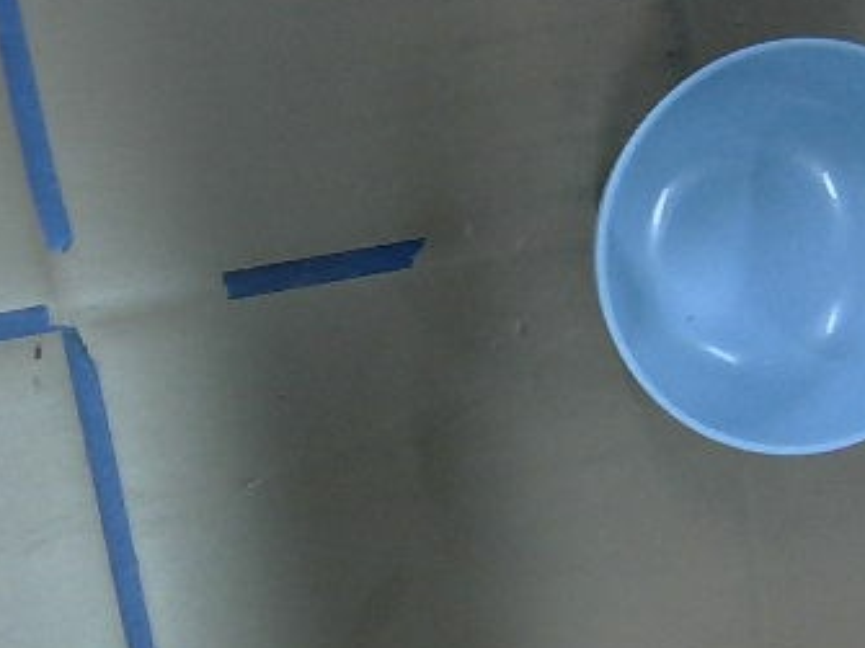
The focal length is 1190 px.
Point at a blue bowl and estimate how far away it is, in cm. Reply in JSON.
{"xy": [796, 251], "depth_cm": 43.2}
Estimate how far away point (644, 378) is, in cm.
38.3
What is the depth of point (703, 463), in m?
0.451
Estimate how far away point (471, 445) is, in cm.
44.3
